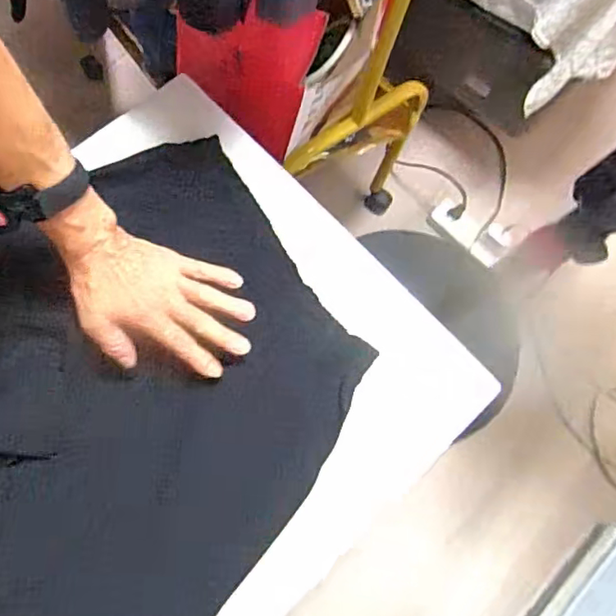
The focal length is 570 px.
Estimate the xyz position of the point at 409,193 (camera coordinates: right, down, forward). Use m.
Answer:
(0.180, -0.223, 1.139)

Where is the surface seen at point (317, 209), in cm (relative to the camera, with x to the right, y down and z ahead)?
(0.4, -11.0, 63.6)

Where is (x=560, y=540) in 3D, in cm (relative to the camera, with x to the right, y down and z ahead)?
(38.0, 36.5, 100.5)

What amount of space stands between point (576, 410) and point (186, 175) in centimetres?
84.3

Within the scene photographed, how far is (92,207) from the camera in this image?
0.440 meters

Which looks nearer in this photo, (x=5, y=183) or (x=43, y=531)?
(x=5, y=183)

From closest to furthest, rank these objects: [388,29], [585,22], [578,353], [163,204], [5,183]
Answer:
[5,183] → [163,204] → [388,29] → [585,22] → [578,353]

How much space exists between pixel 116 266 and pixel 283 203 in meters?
0.223

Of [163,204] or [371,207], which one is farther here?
[371,207]

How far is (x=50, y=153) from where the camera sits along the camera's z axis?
38.0 centimetres

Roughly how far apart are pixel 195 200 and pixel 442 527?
70.7 cm

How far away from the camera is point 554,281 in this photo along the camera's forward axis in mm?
1138

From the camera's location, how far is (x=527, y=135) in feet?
3.728

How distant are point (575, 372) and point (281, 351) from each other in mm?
742

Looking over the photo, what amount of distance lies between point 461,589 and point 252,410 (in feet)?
1.930

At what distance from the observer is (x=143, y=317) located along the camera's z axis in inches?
18.99

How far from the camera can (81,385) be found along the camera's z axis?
1.759 feet

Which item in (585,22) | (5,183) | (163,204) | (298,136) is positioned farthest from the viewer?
(585,22)

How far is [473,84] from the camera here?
1.061 meters

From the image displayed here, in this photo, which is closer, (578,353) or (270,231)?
(270,231)

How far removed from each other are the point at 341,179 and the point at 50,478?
0.808 m

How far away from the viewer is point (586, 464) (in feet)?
3.540

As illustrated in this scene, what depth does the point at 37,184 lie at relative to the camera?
387mm
